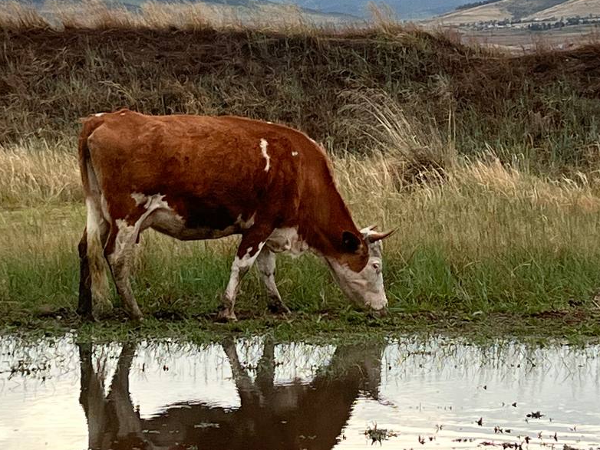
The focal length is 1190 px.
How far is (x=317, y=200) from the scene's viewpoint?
11.4 m

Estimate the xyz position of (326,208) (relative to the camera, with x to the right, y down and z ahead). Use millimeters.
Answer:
(254, -163, 11494)

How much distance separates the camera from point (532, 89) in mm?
28733

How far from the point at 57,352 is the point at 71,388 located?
1157mm

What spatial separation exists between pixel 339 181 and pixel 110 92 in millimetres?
12349

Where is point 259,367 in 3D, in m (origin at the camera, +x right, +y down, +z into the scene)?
(-0.32, 1.13, 9.42)

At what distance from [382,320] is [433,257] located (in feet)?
5.37

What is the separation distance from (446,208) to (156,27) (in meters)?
17.3

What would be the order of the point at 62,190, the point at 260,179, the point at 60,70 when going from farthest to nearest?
the point at 60,70
the point at 62,190
the point at 260,179

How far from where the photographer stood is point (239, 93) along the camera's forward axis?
94.2 feet

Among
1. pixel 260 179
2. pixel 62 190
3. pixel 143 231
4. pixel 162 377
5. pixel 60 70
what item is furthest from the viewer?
pixel 60 70

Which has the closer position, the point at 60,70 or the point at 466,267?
the point at 466,267

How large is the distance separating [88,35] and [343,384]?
23.0 meters

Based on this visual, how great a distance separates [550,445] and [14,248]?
7.16 meters

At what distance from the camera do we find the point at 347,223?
37.9 ft

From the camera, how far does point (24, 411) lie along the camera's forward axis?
314 inches

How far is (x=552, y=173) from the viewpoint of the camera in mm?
22654

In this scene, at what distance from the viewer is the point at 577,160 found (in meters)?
25.2

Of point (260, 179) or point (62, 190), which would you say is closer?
point (260, 179)

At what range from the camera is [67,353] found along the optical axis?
9.71 meters

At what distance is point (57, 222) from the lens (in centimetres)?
1562

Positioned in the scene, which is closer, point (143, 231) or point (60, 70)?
point (143, 231)

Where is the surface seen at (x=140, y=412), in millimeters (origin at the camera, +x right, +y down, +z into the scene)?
(-1081, 1272, 8076)
